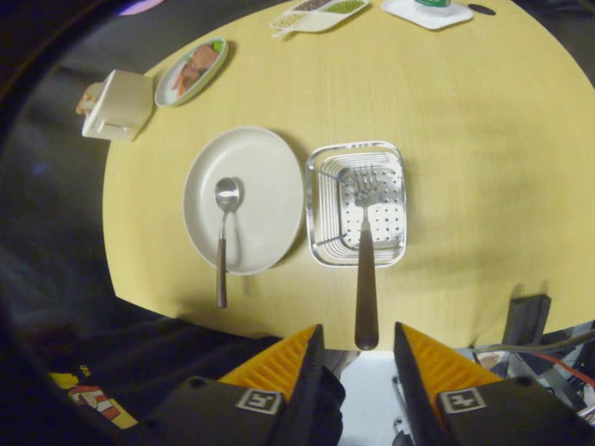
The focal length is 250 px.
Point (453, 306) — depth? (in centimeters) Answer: 23cm
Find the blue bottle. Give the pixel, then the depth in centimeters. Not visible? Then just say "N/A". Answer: N/A
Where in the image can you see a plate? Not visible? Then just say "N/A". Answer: (269, 182)
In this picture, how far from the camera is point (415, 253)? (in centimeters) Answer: 25cm
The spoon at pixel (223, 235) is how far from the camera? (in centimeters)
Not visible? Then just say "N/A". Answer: 33cm
